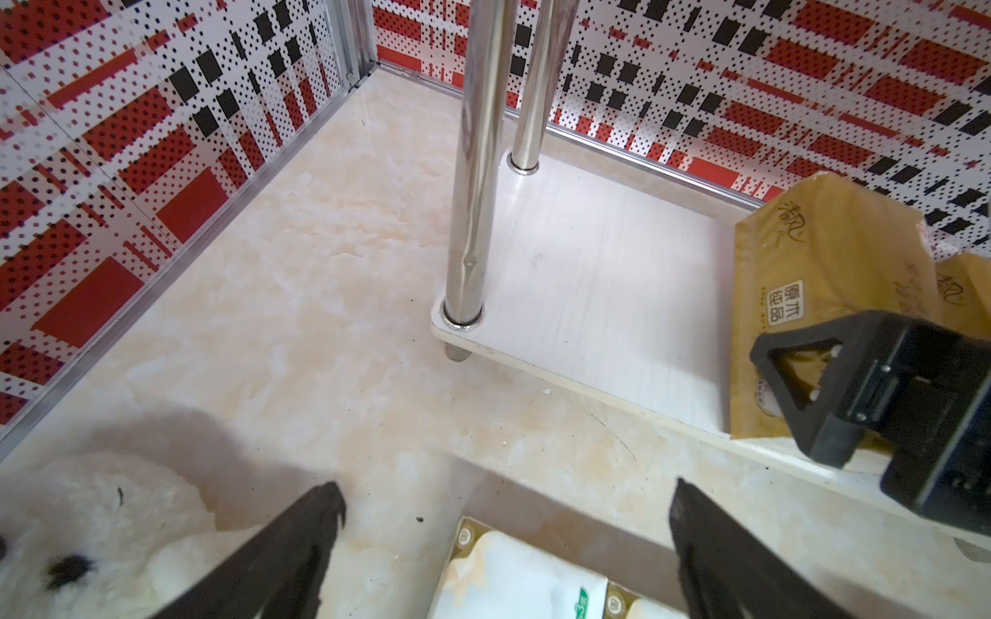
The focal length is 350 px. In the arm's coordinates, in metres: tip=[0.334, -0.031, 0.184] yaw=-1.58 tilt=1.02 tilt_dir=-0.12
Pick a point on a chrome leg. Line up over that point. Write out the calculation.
Chrome leg: pixel (480, 71)
Where the gripper would land: (456, 517)
Offset right in the image ≈ -0.015 m, after correcting for the viewing angle (in raw pixels, the point is right of the landing spot)
Offset up in the image ≈ 0.104 m
Image right, in the arm's axes = (cos(yaw), sin(yaw)) = (cos(-1.58), sin(-1.58)) = (-0.009, -1.000)
Image up, in the arm's axes = (-sin(yaw), cos(yaw)) = (1.000, -0.009)
Move = offset right × image right + offset up × image up = -0.015 × (-0.009, -1.000) + 0.104 × (1.000, -0.009) = (0.104, 0.014) m
Goal = tip + move = (0.334, -0.031) + (0.104, 0.014) = (0.438, -0.017) m
Distance to move = √(0.104² + 0.014²) = 0.105 m
Lined up before the move (within 0.02 m)? 0.105 ≥ 0.02, so no
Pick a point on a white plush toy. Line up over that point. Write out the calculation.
White plush toy: pixel (111, 540)
Where the gripper would land: (456, 517)
Offset right in the image ≈ -0.163 m
Offset up in the image ≈ -0.009 m
Image right, in the arm's axes = (cos(yaw), sin(yaw)) = (cos(-1.58), sin(-1.58)) = (-0.009, -1.000)
Image up, in the arm's axes = (-sin(yaw), cos(yaw)) = (1.000, -0.009)
Move = offset right × image right + offset up × image up = -0.163 × (-0.009, -1.000) + (-0.009) × (1.000, -0.009) = (-0.008, 0.163) m
Goal = tip + move = (0.334, -0.031) + (-0.008, 0.163) = (0.326, 0.132) m
Distance to move = √((-0.008)² + 0.163²) = 0.163 m
Lined up before the move (within 0.02 m)? 0.163 ≥ 0.02, so no
